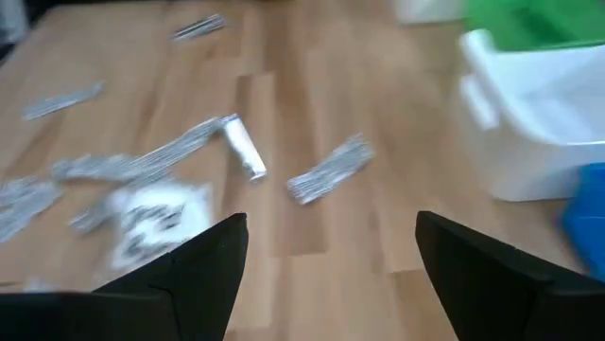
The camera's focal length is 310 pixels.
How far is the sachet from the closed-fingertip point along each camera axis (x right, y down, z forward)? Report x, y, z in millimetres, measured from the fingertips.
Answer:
10, -19, 170
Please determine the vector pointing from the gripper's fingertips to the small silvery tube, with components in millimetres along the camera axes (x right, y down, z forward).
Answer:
-71, -34, 177
